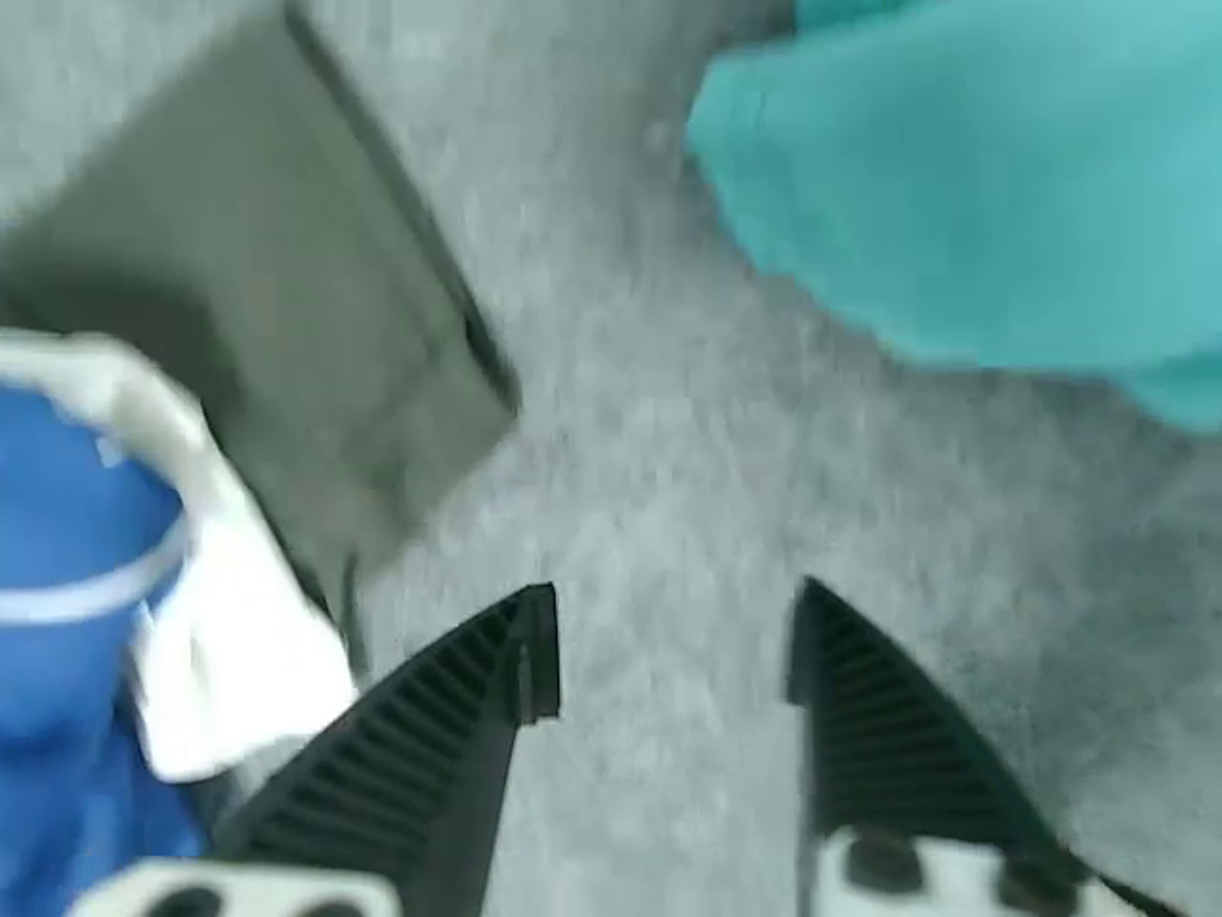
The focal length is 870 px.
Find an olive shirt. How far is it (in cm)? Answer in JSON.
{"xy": [251, 365], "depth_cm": 19.8}
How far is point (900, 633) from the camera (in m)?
0.220
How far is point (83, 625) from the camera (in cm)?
17.6
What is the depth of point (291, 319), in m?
0.194
